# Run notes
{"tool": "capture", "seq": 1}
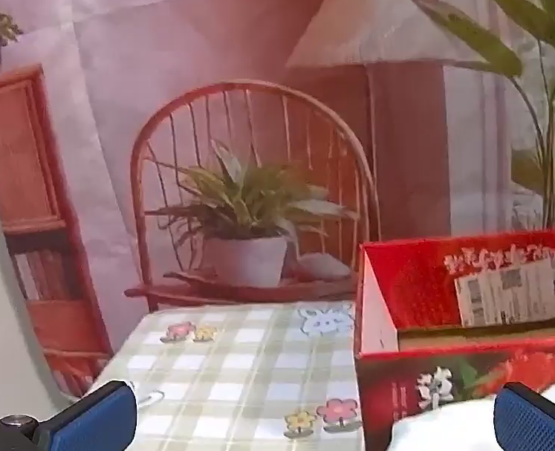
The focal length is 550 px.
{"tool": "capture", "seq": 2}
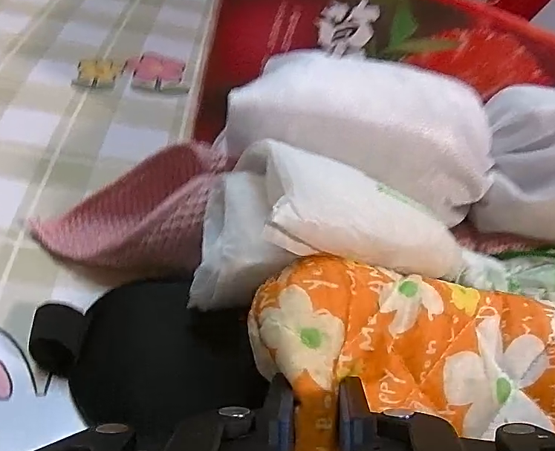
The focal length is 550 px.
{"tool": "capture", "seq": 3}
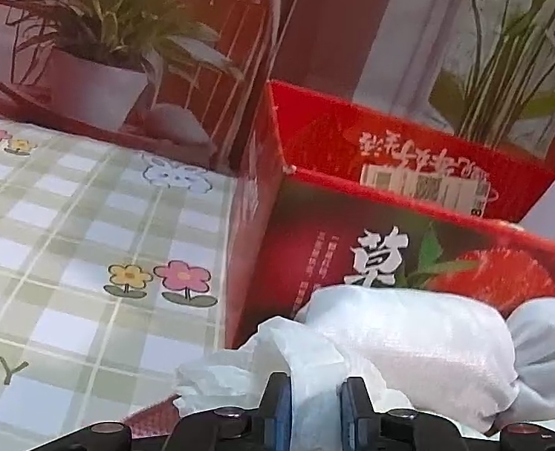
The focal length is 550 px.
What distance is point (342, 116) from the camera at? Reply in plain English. Its depth is about 18.4 inches.
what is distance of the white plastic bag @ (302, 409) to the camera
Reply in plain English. Somewhere near 5.1 inches.
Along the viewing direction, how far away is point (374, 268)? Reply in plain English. Its depth is about 11.1 inches.
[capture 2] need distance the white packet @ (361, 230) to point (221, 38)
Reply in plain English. 5.5 inches
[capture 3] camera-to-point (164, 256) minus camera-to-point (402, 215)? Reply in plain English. 5.3 inches farther.
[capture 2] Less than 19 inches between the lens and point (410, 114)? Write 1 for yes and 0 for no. 1
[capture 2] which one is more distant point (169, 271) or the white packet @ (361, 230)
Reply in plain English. Point (169, 271), by depth.
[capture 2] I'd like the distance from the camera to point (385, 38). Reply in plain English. The camera is 9.9 inches from point (385, 38).
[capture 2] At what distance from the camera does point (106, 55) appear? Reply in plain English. It's 14.1 inches away.
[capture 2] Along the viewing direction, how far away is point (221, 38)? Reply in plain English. Point (221, 38) sits about 9.9 inches away.
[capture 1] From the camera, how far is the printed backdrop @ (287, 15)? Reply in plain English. 29.3 inches.
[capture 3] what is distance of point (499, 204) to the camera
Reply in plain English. Estimated at 19.9 inches.
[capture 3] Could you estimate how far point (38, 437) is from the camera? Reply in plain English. Somewhere near 8.9 inches.
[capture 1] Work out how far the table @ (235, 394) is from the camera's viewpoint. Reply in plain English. About 22.8 inches from the camera.
